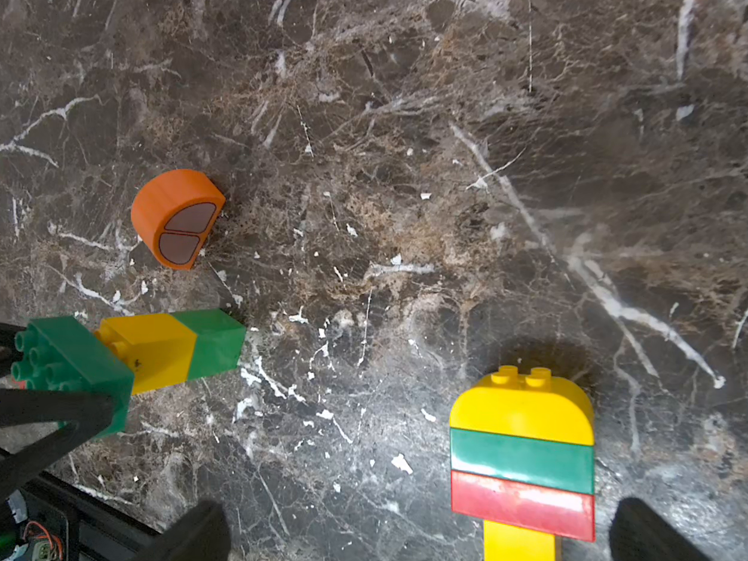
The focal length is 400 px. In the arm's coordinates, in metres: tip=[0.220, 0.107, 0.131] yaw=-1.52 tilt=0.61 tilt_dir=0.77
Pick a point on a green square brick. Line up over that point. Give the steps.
Green square brick: at (220, 333)
Going straight down, the gripper lands at: (509, 411)
Offset right in the picture ≈ -0.196 m
Offset up in the picture ≈ 0.021 m
Picture right, in the arm's axes = (cos(yaw), sin(yaw)) = (cos(-1.52), sin(-1.52)) = (0.051, -0.999)
Picture up, in the arm's axes = (-sin(yaw), cos(yaw)) = (0.999, 0.051)
Move = offset right × picture right + offset up × picture up = -0.196 × (0.051, -0.999) + 0.021 × (0.999, 0.051) = (0.011, 0.197) m
Target = tip + move = (0.220, 0.107) + (0.011, 0.197) = (0.231, 0.304) m
Distance to move = √(0.011² + 0.197²) = 0.197 m
Lined up already (within 0.02 m)? 0.197 ≥ 0.02, so no
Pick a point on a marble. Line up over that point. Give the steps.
Marble: at (626, 161)
Going straight down, the gripper lands at: (509, 411)
Offset right in the picture ≈ 0.046 m
Offset up in the picture ≈ 0.106 m
Picture right, in the arm's axes = (cos(yaw), sin(yaw)) = (cos(-1.52), sin(-1.52)) = (0.051, -0.999)
Picture up, in the arm's axes = (-sin(yaw), cos(yaw)) = (0.999, 0.051)
Move = offset right × picture right + offset up × picture up = 0.046 × (0.051, -0.999) + 0.106 × (0.999, 0.051) = (0.108, -0.041) m
Target = tip + move = (0.220, 0.107) + (0.108, -0.041) = (0.328, 0.066) m
Distance to move = √(0.108² + (-0.041)²) = 0.116 m
Lined up already (within 0.02 m)? 0.116 ≥ 0.02, so no
